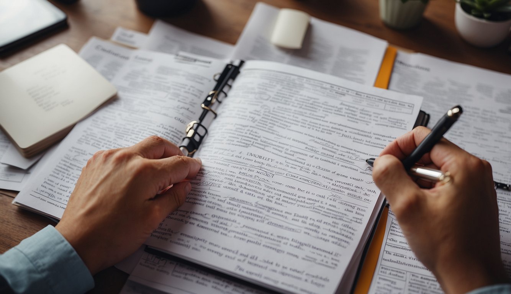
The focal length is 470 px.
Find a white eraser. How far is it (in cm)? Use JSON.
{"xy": [290, 28], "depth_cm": 63.2}
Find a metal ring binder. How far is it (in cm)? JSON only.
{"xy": [207, 107], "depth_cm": 54.1}
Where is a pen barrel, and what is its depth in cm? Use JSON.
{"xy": [429, 141], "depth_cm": 41.5}
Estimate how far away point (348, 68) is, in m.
0.604
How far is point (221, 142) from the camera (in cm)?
50.2
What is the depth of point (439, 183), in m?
0.410
